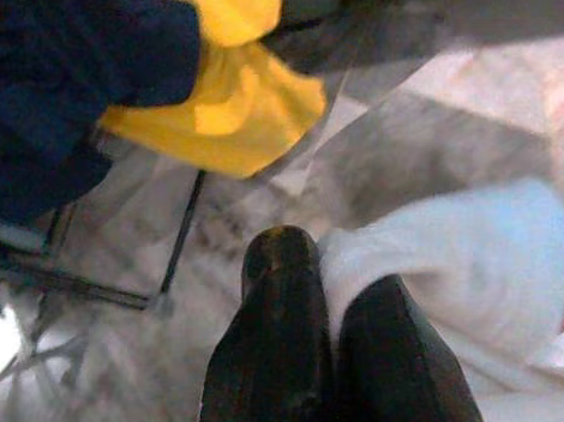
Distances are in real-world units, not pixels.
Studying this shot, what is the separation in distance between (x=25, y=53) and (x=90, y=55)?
0.070 meters

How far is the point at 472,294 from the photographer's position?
94mm

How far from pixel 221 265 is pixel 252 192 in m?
0.187

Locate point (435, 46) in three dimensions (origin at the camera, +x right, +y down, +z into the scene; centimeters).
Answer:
(29.9, -32.3, 95.5)

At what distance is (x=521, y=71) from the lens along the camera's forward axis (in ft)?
2.760

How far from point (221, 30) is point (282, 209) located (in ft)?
1.559

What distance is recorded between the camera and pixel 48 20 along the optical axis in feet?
1.816

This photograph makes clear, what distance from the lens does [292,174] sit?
1.080 m

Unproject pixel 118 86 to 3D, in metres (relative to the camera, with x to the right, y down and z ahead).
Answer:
(-0.213, -0.161, 0.633)

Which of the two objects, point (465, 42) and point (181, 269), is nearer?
point (465, 42)

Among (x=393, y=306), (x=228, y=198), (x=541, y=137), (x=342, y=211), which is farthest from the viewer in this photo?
(x=228, y=198)

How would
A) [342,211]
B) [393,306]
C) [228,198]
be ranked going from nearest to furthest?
[393,306] < [342,211] < [228,198]

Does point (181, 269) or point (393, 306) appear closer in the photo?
point (393, 306)

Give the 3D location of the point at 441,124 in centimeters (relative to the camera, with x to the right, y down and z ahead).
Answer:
(29.2, -16.0, 89.5)

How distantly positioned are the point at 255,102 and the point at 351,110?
0.905 ft

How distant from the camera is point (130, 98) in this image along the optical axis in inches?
26.32

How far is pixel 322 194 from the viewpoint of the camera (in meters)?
1.011

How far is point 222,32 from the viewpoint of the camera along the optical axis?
66.6 centimetres

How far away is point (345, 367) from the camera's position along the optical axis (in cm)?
6.4

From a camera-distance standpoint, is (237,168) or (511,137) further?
(237,168)

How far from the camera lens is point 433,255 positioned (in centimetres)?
8.3

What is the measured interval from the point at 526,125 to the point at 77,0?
69.3 cm

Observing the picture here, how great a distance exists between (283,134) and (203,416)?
92.2 centimetres
